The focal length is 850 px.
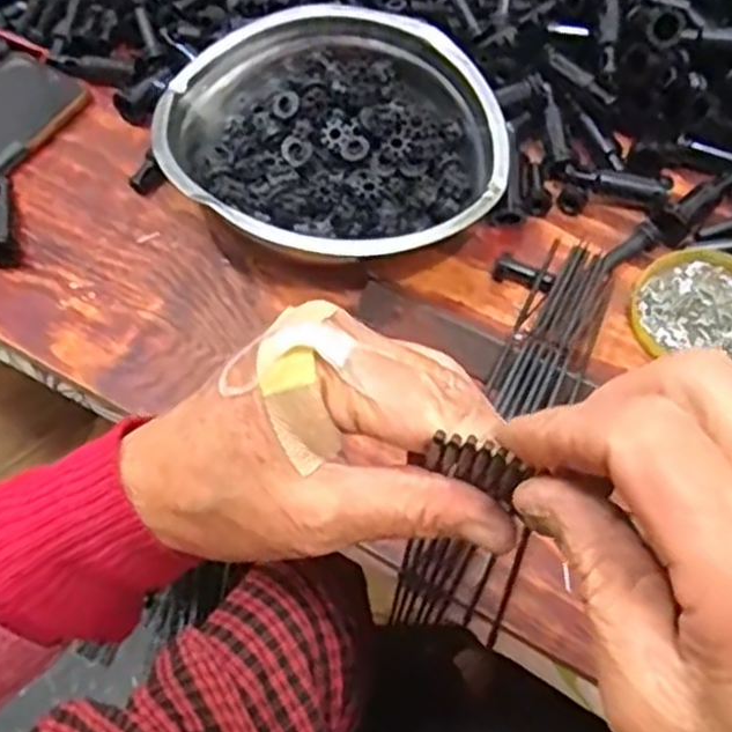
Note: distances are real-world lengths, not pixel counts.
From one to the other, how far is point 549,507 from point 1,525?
0.171 m

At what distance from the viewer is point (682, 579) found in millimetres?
174

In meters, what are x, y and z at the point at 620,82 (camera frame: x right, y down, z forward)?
(0.165, -0.183, 0.552)

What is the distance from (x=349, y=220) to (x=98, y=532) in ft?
1.037

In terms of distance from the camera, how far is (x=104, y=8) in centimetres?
63.4

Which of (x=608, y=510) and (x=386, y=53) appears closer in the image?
(x=608, y=510)

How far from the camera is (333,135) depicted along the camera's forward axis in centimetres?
55.4

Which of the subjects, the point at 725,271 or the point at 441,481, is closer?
the point at 441,481

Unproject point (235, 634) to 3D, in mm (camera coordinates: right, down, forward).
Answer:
(-102, 209, 656)

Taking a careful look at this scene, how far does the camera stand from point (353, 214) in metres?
0.532

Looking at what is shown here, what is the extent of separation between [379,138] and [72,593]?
369 millimetres

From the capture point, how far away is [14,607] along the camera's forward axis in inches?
10.54

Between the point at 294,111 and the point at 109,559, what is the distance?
378mm

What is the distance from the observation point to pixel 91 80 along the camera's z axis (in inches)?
24.77

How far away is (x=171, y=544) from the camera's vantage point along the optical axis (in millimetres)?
262

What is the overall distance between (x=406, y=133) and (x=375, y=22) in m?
0.078

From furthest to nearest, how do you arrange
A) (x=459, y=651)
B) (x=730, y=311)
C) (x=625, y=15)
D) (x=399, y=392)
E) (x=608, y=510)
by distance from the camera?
(x=459, y=651) > (x=625, y=15) > (x=730, y=311) > (x=399, y=392) > (x=608, y=510)

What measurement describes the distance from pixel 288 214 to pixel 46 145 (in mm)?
199

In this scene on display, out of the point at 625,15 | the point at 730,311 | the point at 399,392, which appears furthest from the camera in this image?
the point at 625,15

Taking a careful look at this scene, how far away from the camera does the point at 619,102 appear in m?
0.557

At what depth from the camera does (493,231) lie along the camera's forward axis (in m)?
0.543

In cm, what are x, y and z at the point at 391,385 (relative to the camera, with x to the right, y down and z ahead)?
(0.7, 0.6, 24.3)
